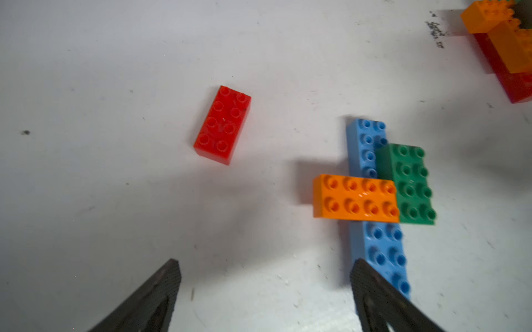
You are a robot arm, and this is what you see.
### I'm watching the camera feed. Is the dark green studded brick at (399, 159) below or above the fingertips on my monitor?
above

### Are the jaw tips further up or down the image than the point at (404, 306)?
up

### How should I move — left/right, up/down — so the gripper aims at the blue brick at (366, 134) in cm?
right: 10.0 cm and up: 2.8 cm

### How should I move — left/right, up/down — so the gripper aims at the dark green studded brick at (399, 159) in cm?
right: 11.9 cm and up: 1.6 cm

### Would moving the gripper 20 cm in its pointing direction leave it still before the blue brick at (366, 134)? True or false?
false

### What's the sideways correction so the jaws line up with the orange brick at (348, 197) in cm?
right: 6.5 cm

